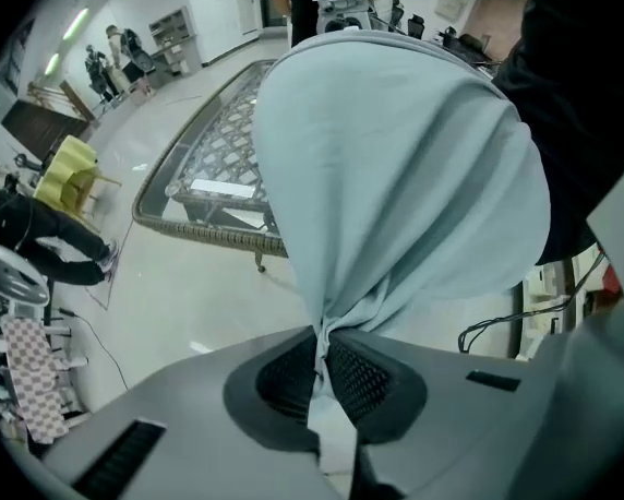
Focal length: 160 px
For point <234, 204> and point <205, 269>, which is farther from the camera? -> point <205, 269>
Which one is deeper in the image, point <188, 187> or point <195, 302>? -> point <195, 302>
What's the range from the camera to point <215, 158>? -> 9.4 in
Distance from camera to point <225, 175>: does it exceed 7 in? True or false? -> true
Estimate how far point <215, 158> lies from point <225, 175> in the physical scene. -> 2.0 in
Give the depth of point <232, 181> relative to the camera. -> 8.8 in
